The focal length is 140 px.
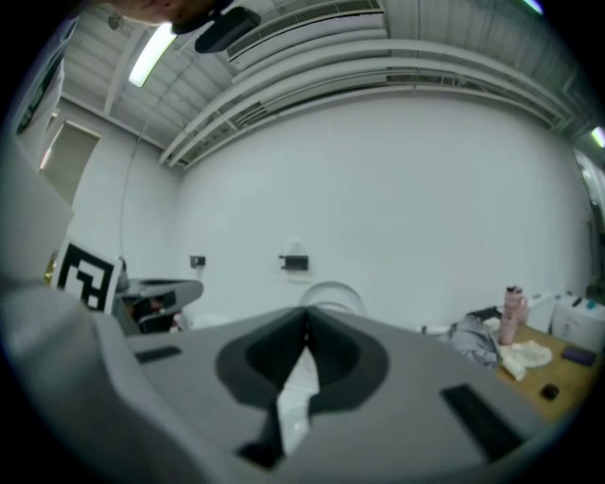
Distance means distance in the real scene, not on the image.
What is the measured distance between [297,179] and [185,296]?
1058mm

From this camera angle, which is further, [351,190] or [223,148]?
[223,148]

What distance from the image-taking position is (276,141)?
120.9cm

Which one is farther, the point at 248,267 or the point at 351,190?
the point at 248,267

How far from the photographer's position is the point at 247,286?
3.500 ft

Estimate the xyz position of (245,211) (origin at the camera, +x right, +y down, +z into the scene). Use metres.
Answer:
(-0.545, -0.245, 1.195)

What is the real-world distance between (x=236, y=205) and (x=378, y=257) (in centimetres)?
125.7

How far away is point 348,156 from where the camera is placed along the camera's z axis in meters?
0.927

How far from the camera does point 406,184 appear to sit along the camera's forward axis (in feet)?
2.500

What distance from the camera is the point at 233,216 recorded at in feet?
4.095

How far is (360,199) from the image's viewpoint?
0.856m

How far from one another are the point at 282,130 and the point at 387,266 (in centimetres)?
150.2

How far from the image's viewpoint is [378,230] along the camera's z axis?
0.791m

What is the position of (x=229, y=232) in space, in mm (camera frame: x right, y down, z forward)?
(-725, -63, 1235)

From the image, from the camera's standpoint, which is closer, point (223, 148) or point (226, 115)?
point (226, 115)

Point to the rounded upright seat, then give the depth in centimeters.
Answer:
[331, 292], 66.5 centimeters

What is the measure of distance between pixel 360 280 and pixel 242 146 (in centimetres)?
180.2

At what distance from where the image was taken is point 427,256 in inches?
26.13
